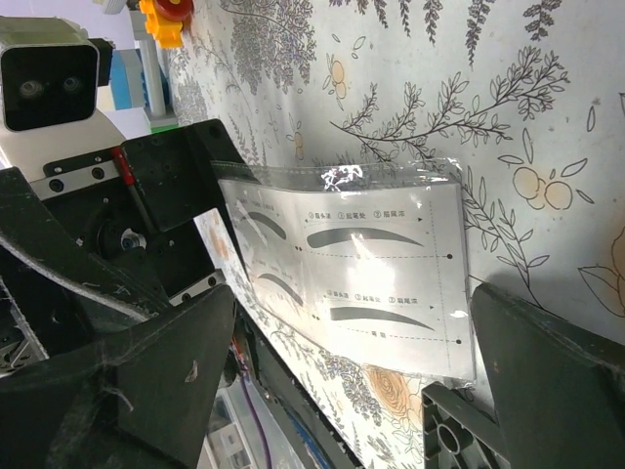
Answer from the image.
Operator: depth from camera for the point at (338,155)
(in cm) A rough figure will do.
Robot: about 21 cm
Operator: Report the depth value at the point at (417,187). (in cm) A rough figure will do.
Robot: about 15 cm
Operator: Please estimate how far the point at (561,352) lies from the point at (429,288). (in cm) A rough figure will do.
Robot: about 8 cm
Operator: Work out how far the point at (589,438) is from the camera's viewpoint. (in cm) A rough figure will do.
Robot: about 7 cm
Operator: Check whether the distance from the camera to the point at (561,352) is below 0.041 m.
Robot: no
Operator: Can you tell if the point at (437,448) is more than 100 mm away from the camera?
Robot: yes
